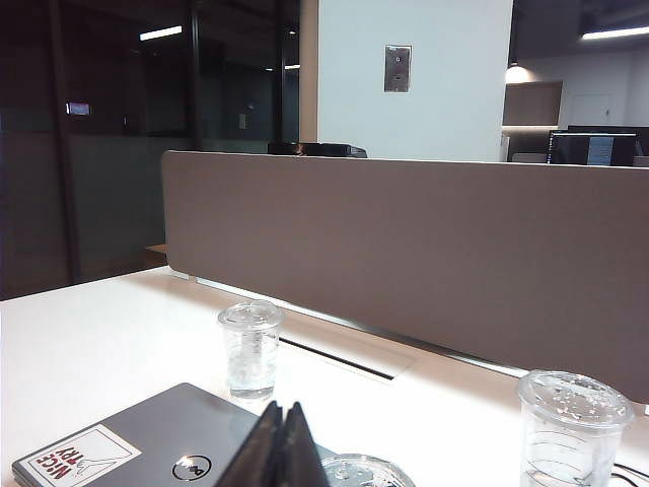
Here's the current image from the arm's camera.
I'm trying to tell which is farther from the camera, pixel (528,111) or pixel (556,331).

pixel (528,111)

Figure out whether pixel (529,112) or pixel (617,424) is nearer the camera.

pixel (617,424)

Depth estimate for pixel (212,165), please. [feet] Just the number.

3.6

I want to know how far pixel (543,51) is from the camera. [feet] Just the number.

14.7

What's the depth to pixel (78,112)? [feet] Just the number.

11.0

